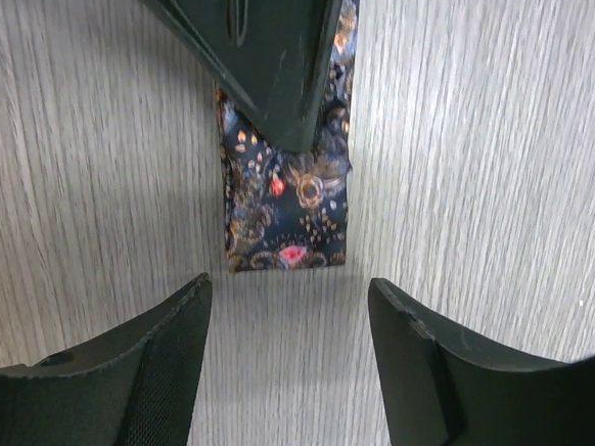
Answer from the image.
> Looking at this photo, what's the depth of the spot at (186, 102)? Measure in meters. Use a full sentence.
The depth of the spot at (186, 102) is 0.133 meters.
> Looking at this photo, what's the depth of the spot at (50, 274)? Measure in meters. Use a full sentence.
The depth of the spot at (50, 274) is 0.144 meters.
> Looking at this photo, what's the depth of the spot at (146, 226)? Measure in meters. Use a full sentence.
The depth of the spot at (146, 226) is 0.143 meters.
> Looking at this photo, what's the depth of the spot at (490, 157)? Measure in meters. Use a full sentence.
The depth of the spot at (490, 157) is 0.152 meters.
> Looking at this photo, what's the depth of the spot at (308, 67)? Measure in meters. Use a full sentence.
The depth of the spot at (308, 67) is 0.100 meters.
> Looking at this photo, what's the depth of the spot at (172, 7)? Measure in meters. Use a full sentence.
The depth of the spot at (172, 7) is 0.092 meters.
